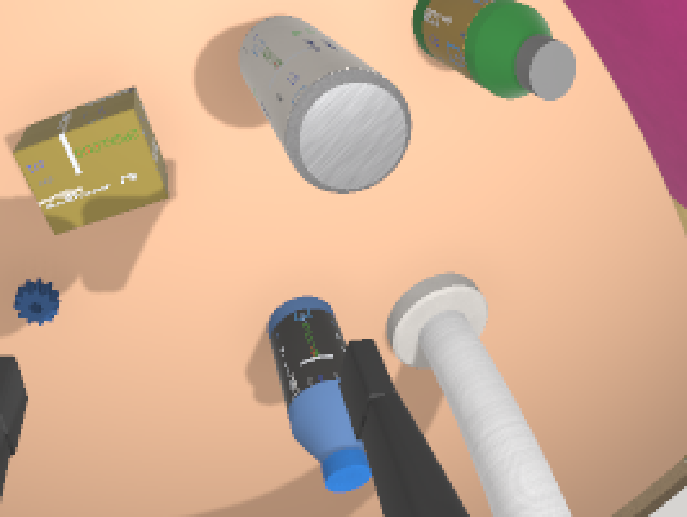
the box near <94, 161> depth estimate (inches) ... 10.8
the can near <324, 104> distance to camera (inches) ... 8.1
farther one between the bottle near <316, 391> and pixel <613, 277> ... pixel <613, 277>
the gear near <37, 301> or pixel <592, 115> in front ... gear near <37, 301>
